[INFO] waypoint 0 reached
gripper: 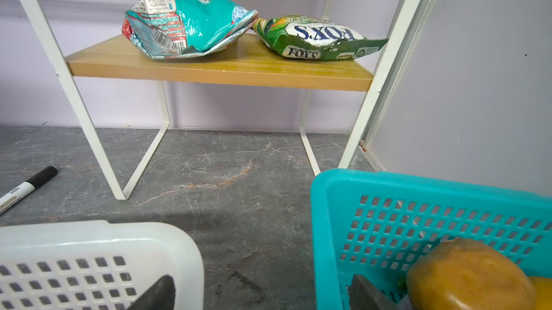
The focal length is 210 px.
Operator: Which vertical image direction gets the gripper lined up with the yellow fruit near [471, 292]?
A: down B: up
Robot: A
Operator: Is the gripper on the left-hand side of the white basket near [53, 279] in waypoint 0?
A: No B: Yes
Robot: A
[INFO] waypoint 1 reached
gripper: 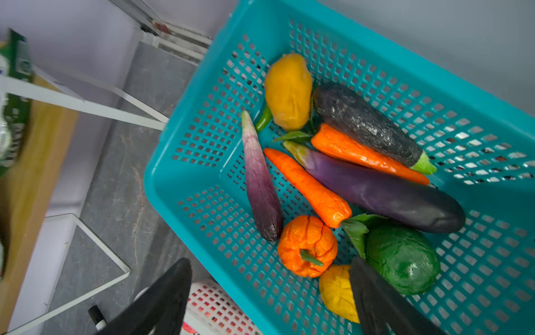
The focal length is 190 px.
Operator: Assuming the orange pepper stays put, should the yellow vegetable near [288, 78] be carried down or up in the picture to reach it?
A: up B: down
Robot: B
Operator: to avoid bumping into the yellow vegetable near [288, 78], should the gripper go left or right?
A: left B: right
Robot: A
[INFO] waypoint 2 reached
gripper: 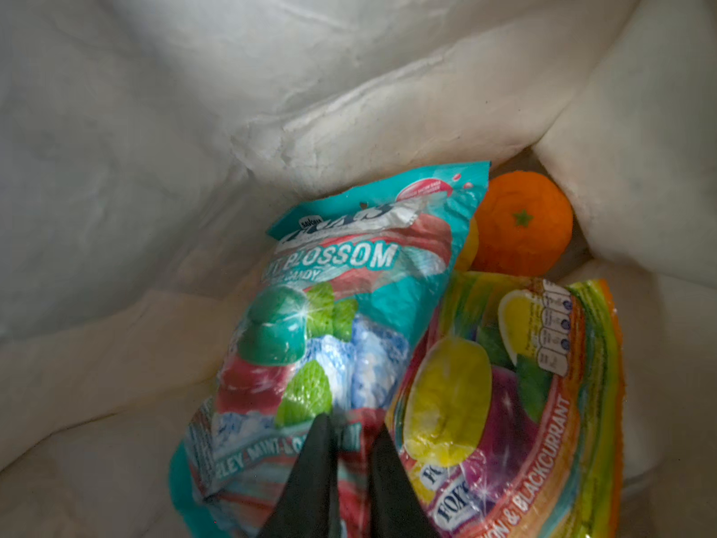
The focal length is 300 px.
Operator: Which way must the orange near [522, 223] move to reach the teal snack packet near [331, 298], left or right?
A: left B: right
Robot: A
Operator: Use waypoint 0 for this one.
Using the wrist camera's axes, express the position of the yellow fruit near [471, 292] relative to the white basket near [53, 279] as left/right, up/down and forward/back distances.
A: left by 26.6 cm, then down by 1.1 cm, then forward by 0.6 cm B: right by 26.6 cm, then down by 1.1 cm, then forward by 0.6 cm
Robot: B
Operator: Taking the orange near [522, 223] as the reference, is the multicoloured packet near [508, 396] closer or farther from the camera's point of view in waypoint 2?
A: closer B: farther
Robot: A
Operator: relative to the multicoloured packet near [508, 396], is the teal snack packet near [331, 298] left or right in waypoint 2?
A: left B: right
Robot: A
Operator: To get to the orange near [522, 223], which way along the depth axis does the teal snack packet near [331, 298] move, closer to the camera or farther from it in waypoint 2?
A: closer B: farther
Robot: B
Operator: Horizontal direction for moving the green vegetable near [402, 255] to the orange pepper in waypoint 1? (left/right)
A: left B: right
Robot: A
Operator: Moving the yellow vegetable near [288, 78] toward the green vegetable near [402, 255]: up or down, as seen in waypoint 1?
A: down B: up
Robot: A
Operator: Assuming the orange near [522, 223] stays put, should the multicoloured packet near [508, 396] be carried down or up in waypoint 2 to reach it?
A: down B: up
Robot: B
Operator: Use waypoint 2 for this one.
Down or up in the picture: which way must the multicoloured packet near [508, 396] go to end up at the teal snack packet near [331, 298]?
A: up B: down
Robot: A
